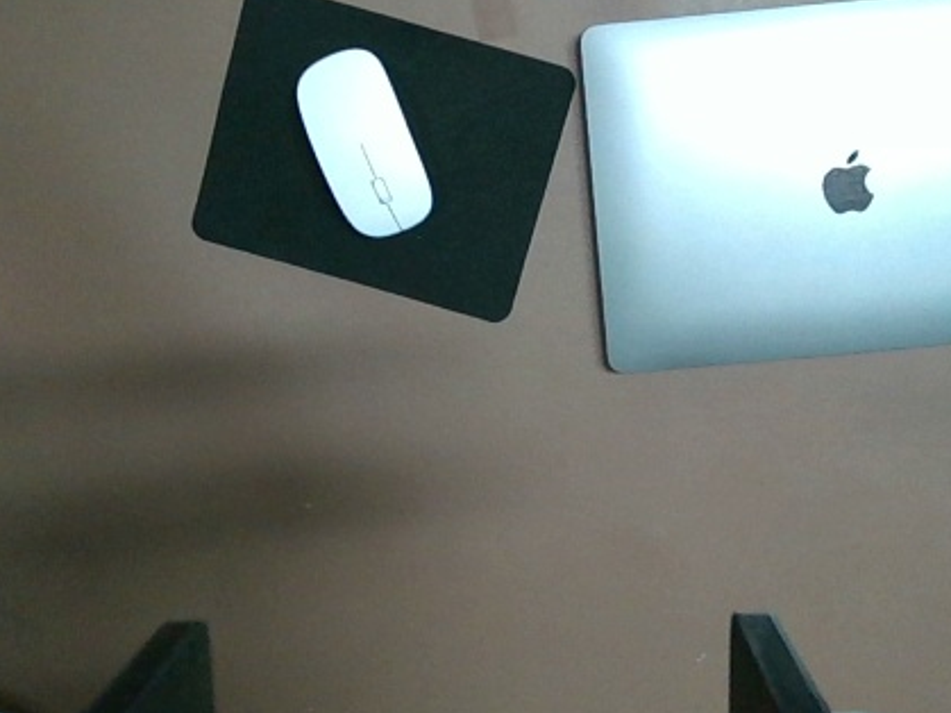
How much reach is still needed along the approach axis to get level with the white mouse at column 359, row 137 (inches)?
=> 14.3in
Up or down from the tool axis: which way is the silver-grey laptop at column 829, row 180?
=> Up
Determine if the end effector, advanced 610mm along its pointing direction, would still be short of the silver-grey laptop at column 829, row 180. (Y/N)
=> N
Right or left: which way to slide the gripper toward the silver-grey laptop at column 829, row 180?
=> Right
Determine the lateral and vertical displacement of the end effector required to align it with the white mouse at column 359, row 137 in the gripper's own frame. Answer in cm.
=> 9.1cm to the left, 12.9cm up
